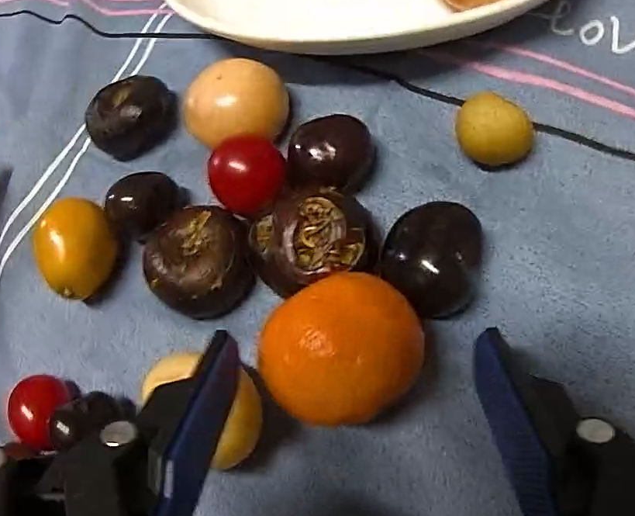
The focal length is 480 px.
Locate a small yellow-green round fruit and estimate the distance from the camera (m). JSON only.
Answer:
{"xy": [494, 128], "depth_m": 0.151}

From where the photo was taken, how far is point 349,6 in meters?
0.210

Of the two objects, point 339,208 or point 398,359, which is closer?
point 398,359

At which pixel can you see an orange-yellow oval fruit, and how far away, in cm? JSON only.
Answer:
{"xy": [75, 247], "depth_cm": 17.4}

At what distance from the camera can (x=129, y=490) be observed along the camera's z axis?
0.233ft

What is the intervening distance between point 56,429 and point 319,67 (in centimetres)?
18.7

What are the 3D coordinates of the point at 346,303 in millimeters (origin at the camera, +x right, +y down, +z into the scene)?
(7, 12, 120)

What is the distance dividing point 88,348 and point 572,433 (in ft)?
0.592

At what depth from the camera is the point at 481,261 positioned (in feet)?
0.499

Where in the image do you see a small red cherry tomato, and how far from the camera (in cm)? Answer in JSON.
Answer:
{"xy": [36, 410], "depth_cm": 15.5}

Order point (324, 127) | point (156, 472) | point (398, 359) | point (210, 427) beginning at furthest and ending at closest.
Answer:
point (324, 127) > point (398, 359) > point (210, 427) > point (156, 472)

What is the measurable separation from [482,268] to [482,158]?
0.040 metres

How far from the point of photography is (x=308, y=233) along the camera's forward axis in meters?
0.153

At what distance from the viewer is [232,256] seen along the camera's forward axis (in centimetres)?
16.4

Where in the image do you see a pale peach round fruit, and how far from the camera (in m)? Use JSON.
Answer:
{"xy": [236, 101], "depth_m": 0.180}

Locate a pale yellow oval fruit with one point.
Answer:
(234, 413)

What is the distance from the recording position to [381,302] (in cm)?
12.1

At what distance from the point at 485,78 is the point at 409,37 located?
0.128 ft

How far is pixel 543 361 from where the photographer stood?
5.25 inches

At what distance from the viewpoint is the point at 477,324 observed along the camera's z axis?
145mm

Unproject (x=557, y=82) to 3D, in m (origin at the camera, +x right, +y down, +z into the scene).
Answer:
(0.097, -0.070, 0.166)
